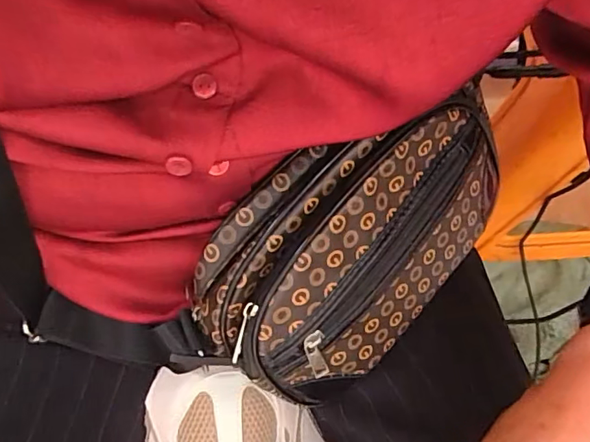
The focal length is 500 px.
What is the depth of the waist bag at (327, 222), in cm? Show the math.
Opposite edges: (478, 82), (234, 365)
True size ≈ 24.0 cm
Size in pixels = sqrt((478 - 234)^2 + (365 - 82)^2) = 374 px
Depth = focal length * true size / size in pixels = 500 * 24.0 / 374 = 32.1 cm
